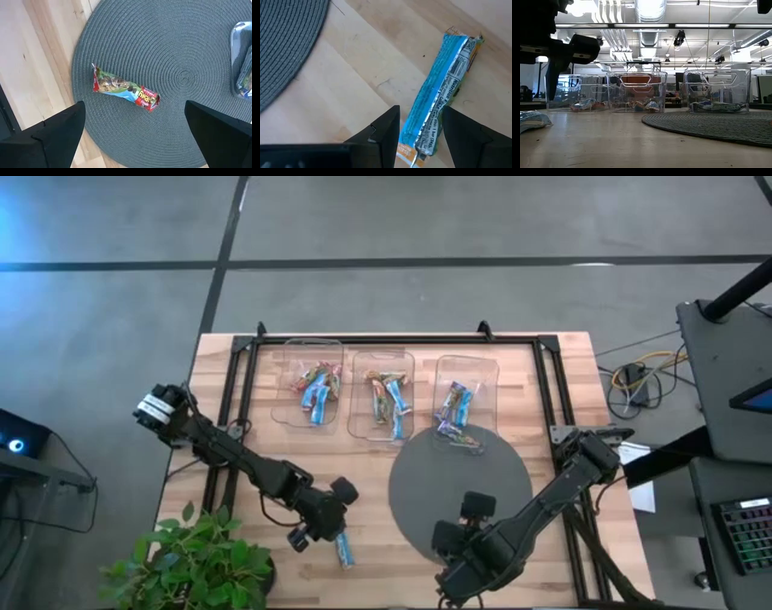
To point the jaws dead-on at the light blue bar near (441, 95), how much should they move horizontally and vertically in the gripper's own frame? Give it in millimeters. right 18, up 5
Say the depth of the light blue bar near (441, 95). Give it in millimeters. 125
